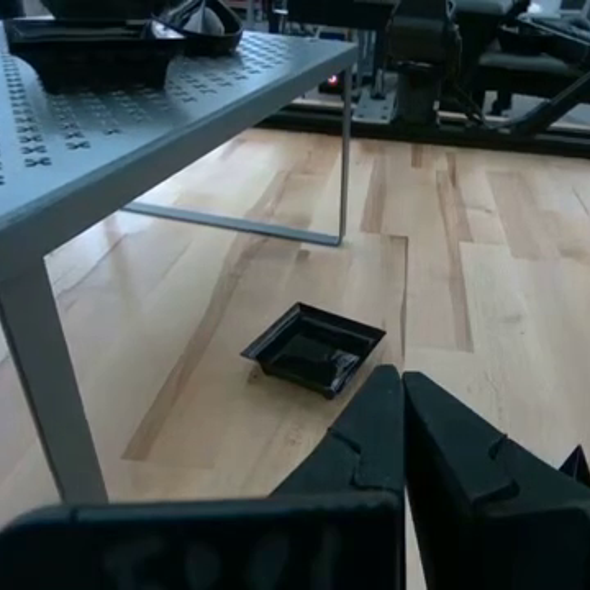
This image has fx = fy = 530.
(1) To reach the glossy black square dish near (86,54), which way would the square black mini plate near (312,349) need to slide across the image, right or left?
Solution: left
(2) To reach the square black mini plate near (312,349), which vertical direction in the picture must the glossy black square dish near (86,54) travel?
Solution: down
(3) Quick one: is the square black mini plate near (312,349) farther from the lens than the glossy black square dish near (86,54), or closer?
Solution: farther
